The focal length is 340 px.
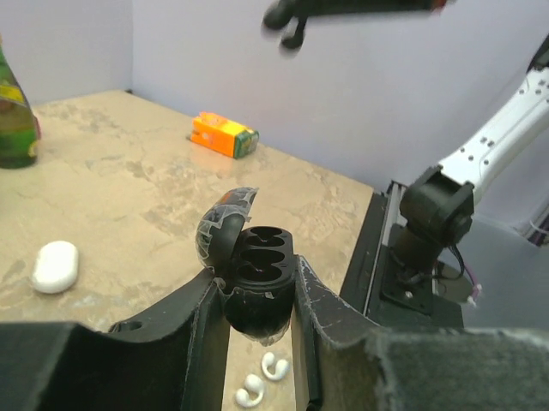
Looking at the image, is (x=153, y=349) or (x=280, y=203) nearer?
(x=153, y=349)

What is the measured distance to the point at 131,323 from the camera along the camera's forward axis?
0.075m

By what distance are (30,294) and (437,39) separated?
727 millimetres

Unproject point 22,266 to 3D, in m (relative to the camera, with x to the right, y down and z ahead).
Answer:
(-0.279, 0.063, 0.358)

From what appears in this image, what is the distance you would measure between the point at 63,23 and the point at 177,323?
82.8cm

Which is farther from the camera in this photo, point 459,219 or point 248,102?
point 248,102

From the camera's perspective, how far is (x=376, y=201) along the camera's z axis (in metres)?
0.685

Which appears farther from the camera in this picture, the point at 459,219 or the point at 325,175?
the point at 325,175

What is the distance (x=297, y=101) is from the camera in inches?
29.80

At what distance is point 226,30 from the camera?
747mm

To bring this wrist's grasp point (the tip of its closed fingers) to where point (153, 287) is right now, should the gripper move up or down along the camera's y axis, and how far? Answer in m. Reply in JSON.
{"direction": "down", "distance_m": 0.065}

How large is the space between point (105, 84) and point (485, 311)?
3.050 feet

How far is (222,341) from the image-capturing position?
110mm

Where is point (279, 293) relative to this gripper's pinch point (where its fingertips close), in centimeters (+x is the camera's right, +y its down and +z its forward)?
(0.8, 0.3, -3.9)

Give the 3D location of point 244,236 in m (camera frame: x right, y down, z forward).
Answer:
(-0.014, 0.011, 0.135)

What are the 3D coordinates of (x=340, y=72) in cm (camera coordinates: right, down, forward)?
(12.7, -28.4, 69.6)

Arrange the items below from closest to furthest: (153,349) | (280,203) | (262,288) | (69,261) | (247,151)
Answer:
(153,349) < (262,288) < (69,261) < (280,203) < (247,151)

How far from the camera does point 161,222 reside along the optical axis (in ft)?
1.551

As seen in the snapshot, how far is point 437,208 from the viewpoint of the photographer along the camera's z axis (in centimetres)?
41.5

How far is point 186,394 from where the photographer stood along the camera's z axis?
67 mm

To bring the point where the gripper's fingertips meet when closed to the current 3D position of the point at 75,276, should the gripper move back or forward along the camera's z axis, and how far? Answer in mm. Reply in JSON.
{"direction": "forward", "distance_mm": 201}

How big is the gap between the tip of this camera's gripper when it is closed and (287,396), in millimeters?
222

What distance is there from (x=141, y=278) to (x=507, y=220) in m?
0.723

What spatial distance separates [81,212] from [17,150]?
5.79 inches

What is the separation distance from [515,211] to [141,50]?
95.6 centimetres

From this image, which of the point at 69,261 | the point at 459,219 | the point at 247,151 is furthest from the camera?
the point at 247,151

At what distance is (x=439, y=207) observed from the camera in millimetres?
414
